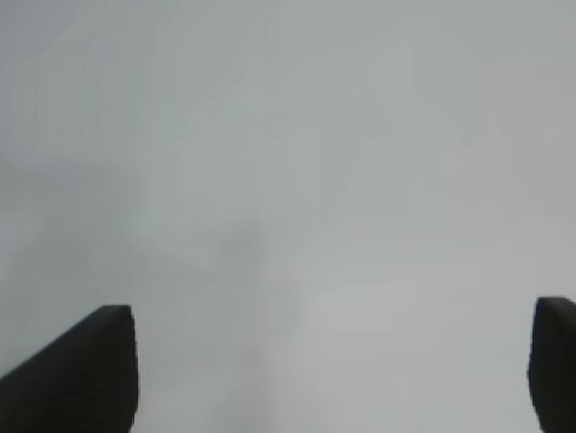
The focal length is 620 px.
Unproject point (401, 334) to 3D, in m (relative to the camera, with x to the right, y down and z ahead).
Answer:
(0.066, 0.068, 0.366)

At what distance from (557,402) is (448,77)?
40.8 centimetres

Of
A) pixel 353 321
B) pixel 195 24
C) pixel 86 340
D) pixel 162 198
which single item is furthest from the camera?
pixel 195 24

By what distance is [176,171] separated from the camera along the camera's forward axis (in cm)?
43.7

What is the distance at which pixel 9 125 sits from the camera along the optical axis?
1.520 feet

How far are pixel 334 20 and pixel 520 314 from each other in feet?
0.951

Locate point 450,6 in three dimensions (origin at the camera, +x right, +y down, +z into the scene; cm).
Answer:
(14.2, -18.3, 53.0)

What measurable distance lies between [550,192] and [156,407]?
0.933 ft

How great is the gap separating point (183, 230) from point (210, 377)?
0.100 metres

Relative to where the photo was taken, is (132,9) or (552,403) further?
(132,9)

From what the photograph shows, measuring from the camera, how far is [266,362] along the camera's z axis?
0.359 m

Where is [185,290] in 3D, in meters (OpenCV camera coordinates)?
(-0.062, 0.045, 0.386)

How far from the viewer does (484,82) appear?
0.477 meters

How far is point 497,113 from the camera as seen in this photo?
1.505 feet

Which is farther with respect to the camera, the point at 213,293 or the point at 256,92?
the point at 256,92

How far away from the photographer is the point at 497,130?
449 millimetres

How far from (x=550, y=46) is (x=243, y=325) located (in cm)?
34.0

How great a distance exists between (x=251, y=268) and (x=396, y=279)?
90 mm

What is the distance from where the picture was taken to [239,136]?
453mm

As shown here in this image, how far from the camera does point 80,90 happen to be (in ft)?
1.579

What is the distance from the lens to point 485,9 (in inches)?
20.75

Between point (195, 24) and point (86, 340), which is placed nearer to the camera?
point (86, 340)

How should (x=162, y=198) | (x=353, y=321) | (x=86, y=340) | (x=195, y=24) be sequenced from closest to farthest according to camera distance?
1. (x=86, y=340)
2. (x=353, y=321)
3. (x=162, y=198)
4. (x=195, y=24)
